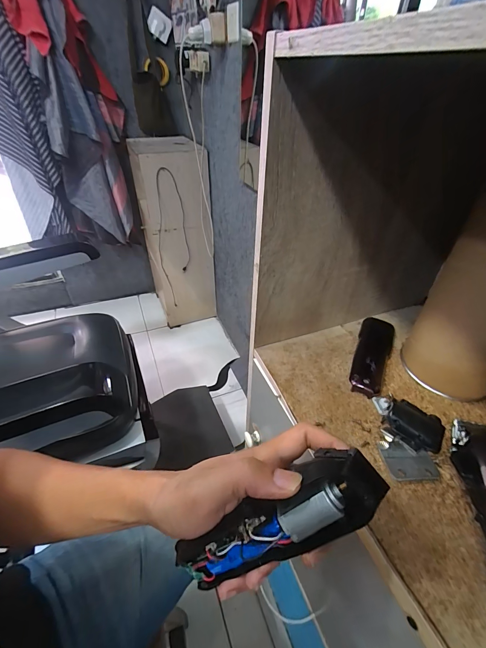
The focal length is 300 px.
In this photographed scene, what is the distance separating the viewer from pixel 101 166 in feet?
4.483

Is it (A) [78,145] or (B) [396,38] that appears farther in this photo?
(A) [78,145]

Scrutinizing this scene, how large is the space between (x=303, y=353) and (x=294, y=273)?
0.354 ft

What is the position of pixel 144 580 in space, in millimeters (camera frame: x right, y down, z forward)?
(-148, 382, 451)

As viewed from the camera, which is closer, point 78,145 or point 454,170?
point 454,170

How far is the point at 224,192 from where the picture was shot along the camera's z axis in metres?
1.194

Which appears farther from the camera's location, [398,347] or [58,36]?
[58,36]

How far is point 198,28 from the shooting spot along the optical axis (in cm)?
89.9

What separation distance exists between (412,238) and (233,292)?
1107 millimetres

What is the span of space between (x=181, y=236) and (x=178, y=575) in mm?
1310

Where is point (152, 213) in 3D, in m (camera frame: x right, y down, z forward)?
(-0.455, -0.556, 1.511)

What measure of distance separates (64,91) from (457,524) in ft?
5.439

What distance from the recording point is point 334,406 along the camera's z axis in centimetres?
32.6

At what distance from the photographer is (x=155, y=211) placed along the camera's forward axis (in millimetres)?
1484

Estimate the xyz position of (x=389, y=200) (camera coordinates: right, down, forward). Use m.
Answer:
(0.154, -0.131, 0.318)

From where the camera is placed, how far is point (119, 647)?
0.384m

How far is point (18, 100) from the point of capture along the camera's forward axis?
45.18 inches

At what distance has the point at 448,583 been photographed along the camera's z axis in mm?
215

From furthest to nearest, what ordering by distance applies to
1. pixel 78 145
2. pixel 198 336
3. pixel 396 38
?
pixel 198 336
pixel 78 145
pixel 396 38

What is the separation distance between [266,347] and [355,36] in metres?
0.304

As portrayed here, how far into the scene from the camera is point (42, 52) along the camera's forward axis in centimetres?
105.8

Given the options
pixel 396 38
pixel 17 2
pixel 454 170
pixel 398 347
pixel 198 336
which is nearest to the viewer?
pixel 396 38

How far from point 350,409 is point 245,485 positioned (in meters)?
0.180
